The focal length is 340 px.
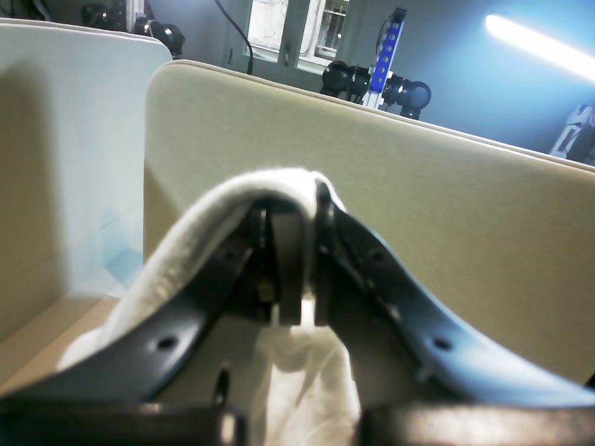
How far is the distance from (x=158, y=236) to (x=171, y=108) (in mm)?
197

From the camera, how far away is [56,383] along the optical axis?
53 mm

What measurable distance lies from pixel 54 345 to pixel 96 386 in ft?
1.945

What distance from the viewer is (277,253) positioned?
10.1 centimetres

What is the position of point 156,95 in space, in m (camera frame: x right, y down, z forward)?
(-0.184, -0.167, 0.459)

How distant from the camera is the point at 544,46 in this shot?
0.584 m

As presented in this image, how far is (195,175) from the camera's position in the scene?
0.489 meters

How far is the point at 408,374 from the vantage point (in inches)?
2.31

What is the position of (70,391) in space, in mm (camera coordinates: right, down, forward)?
(-33, 24, 51)

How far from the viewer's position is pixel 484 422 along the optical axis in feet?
0.121

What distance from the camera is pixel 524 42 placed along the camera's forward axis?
597 mm

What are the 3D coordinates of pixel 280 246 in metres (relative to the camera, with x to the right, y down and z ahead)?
(-0.005, 0.007, 0.101)

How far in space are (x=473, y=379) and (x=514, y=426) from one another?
0.047ft

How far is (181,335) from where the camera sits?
6.2 cm

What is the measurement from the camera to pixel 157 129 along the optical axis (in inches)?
18.69
